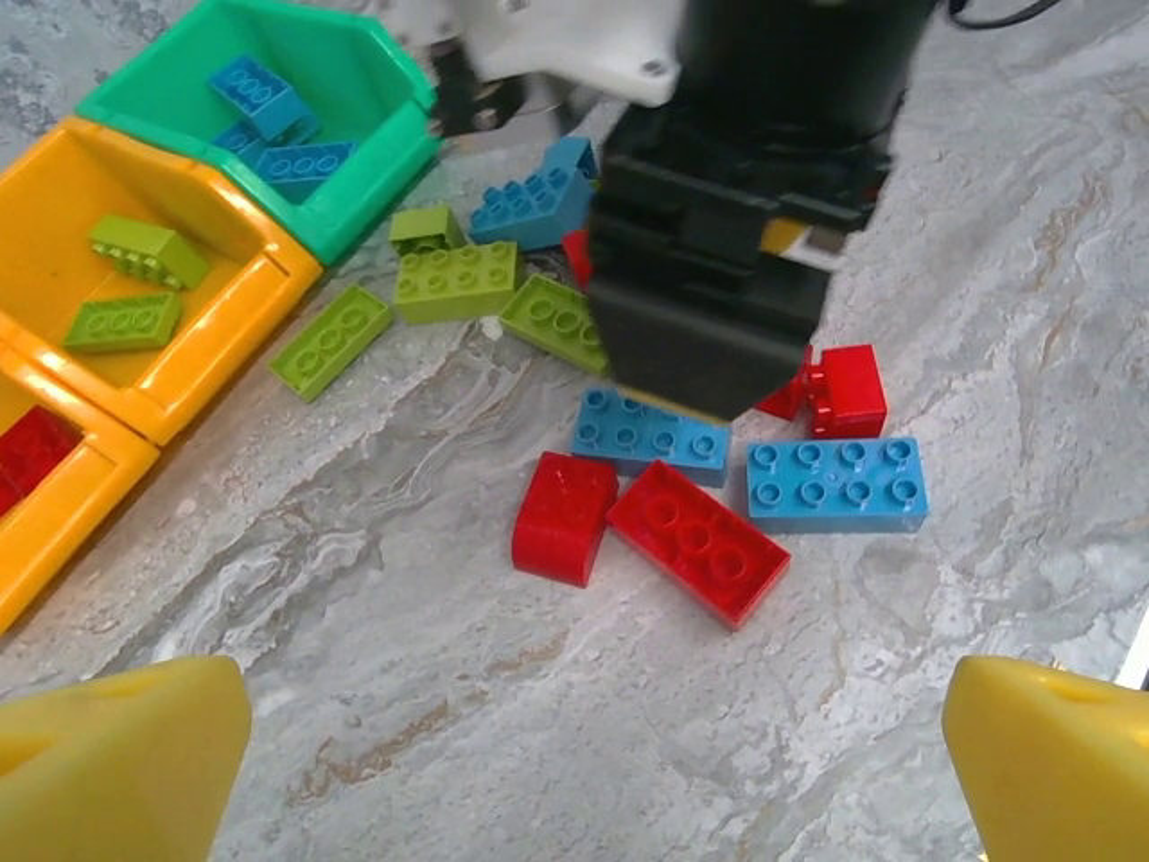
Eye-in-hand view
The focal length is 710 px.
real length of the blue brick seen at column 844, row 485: 6.2 centimetres.
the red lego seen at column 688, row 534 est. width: 3.2 centimetres.
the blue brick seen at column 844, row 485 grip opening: 3.4 centimetres.
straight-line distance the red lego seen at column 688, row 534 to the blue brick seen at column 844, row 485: 6.1 centimetres.
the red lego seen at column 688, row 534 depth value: 26.3 centimetres.
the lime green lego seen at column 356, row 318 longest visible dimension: 6.3 centimetres.
